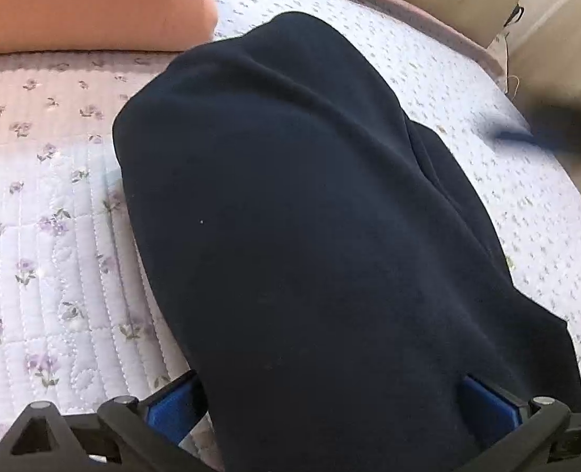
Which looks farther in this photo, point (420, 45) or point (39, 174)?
point (420, 45)

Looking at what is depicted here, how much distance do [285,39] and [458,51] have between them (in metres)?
1.173

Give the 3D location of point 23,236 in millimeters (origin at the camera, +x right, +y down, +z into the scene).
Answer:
(-134, -3, 161)

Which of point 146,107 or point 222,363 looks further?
point 146,107

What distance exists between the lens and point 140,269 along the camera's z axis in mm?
182

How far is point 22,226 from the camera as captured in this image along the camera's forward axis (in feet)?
0.534

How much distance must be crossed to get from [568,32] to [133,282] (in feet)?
6.083

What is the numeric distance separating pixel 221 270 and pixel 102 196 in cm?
10.7

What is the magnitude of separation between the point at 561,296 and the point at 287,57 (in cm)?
46.8

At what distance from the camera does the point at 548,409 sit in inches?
2.85

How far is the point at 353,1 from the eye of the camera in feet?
2.700

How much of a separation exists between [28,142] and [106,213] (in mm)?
77

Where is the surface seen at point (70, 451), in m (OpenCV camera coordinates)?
(-0.048, 0.043, 0.063)

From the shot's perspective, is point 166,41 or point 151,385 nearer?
point 151,385

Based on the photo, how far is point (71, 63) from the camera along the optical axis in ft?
0.810

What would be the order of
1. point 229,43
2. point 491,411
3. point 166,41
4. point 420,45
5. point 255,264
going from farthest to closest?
point 420,45
point 166,41
point 229,43
point 255,264
point 491,411

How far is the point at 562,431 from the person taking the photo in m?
0.066

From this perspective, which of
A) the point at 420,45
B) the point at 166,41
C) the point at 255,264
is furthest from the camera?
the point at 420,45

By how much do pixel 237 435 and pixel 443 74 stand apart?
875 millimetres

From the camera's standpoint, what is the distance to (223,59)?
0.170 meters

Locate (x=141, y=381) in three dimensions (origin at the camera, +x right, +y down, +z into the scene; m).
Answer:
(-0.066, 0.061, 0.151)

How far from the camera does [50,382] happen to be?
0.429ft

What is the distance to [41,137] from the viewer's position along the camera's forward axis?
0.197 m
